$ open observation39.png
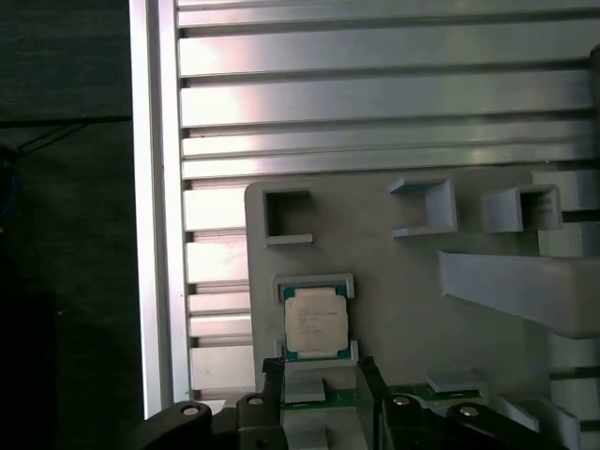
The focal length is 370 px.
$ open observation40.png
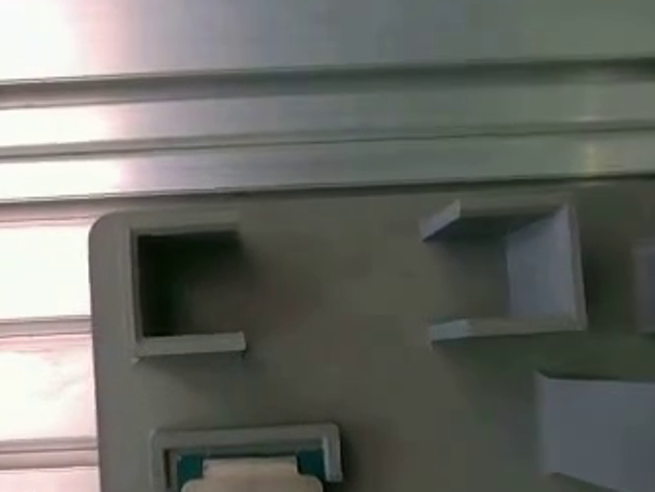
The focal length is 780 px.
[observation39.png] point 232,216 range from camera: 28 cm.
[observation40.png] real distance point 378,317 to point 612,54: 12 cm.
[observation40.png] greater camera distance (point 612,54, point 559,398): Point 612,54.
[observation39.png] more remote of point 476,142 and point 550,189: Point 476,142.
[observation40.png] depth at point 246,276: 25 cm.
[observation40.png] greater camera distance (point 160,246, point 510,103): Point 510,103.
